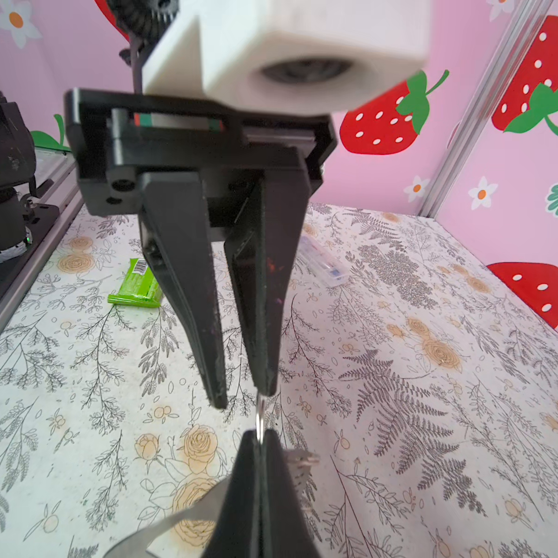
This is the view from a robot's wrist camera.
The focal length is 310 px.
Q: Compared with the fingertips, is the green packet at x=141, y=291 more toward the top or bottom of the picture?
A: Top.
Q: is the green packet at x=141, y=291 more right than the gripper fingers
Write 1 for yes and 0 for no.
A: 0
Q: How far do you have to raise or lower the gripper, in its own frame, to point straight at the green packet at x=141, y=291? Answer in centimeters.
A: Down by 8.5 centimeters.
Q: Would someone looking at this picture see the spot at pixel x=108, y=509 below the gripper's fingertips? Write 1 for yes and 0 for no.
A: 1.
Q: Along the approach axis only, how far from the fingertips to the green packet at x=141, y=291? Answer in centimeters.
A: 23.6 centimeters.
